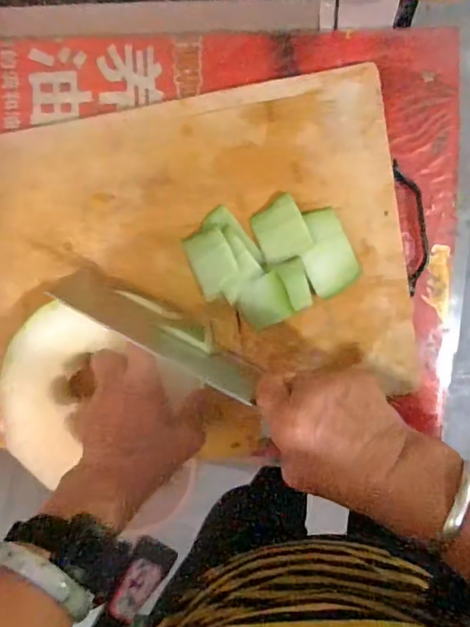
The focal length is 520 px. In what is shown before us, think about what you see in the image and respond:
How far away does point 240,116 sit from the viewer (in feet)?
1.543

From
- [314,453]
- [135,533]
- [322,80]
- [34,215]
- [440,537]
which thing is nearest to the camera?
[440,537]

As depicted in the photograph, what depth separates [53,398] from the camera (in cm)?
47.8

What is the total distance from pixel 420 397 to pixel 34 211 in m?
0.405

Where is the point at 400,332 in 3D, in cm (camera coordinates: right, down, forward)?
(15.2, 1.7, 46.9)

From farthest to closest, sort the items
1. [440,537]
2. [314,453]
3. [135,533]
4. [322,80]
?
[135,533]
[322,80]
[314,453]
[440,537]

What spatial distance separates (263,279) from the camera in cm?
46.9

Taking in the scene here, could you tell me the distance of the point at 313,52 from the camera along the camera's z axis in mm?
472

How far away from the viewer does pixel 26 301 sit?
0.512 m

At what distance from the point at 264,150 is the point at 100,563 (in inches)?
13.86

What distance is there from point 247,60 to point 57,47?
18.5 centimetres

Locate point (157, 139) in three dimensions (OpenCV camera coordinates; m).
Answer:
(-0.071, -0.162, 0.485)

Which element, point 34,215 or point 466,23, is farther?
point 466,23

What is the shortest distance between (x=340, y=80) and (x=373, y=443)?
1.019 feet

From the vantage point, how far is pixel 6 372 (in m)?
0.474

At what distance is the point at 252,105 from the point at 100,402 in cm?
29.0

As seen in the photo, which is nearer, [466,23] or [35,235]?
[35,235]

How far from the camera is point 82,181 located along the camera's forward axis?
0.494m

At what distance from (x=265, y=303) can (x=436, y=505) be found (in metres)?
0.229

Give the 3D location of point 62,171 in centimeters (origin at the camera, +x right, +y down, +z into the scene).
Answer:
(-16.0, -13.3, 49.4)

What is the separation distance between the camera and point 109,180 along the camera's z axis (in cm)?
49.2

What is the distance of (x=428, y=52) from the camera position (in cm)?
45.2

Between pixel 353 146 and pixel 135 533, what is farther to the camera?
pixel 135 533
